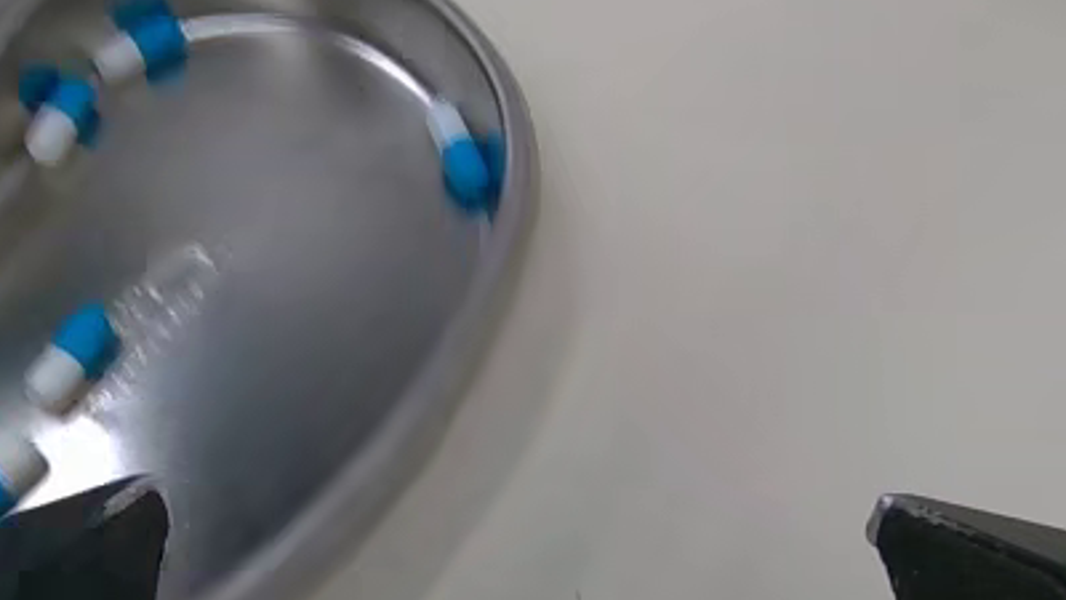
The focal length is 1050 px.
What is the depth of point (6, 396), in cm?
18.8
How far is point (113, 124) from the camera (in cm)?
21.7
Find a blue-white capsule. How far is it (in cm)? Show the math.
Pixel: (81, 350)
Endpoints: (33, 402), (107, 321)
Apparent span = √((107 - 33)² + (402 - 321)²) = 110 px
Real span ≈ 2.0 cm
Distance from the camera = focal length × real span / apparent span = 1050 × 2.0 / 110 = 19.1 cm
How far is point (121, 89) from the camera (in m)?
0.220
